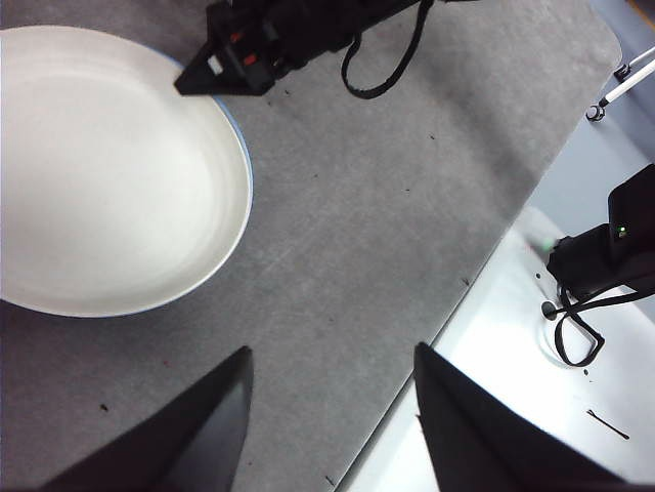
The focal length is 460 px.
Operator: Tell me how far into the scene the white plate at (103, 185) sits, measured from the camera.
Robot: Approximately 30.8 cm
Operator: I need to point straight at the white plate. How much left/right, how much up/down?
Robot: 15.3 cm left, 0.1 cm up
